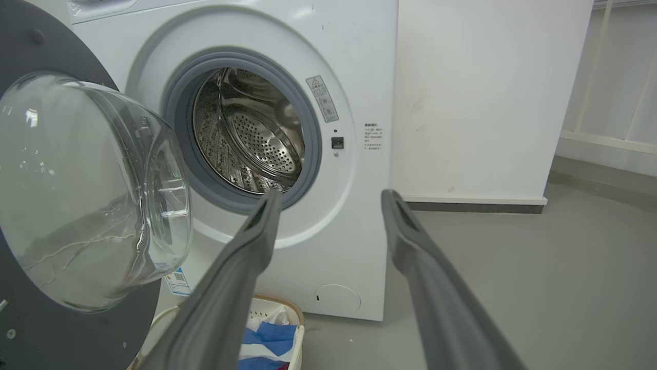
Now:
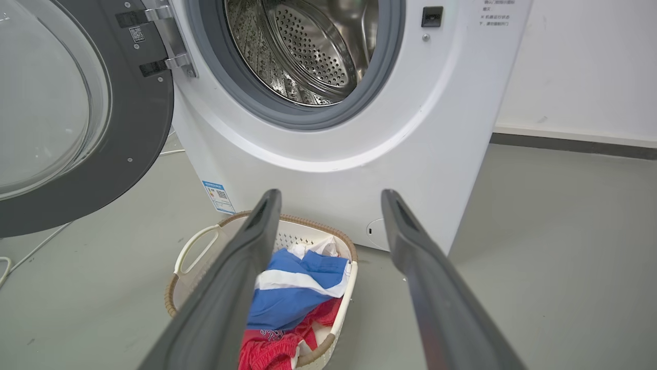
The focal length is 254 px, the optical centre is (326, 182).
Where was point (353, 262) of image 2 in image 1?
[301, 326]
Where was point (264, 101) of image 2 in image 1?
[223, 193]
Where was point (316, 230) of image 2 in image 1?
[269, 302]
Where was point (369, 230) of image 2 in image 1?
[317, 297]
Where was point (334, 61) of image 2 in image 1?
[283, 153]
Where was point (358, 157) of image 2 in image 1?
[300, 235]
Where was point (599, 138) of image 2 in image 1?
[496, 200]
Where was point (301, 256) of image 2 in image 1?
[255, 328]
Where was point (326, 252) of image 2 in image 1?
[278, 321]
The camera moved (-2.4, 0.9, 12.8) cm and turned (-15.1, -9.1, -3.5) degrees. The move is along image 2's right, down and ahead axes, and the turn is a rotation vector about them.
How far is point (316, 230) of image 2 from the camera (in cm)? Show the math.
Match in image 1: (269, 302)
Lens distortion: small
Without the rotation = (269, 302) rotated by (15.1, 9.1, 3.5) degrees = (309, 224)
Shift in x = 309 - 316 = -7 px, too small to triangulate
Estimated depth ≈ 50.0 cm
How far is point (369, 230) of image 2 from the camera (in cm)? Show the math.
Match in image 1: (317, 297)
Lens distortion: small
Without the rotation = (317, 297) rotated by (15.1, 9.1, 3.5) degrees = (352, 224)
Shift in x = 352 - 369 = -17 px
Pixels from centre = 352 - 326 = 26 px
Depth = (focal length · move right - pixels from centre · move ahead) / shift = (254 · (-2.4) - 26 · 12.8) / (-17) = (-609.6 - 332.8) / (-17) = -942.4 / (-17) = 55.4 cm
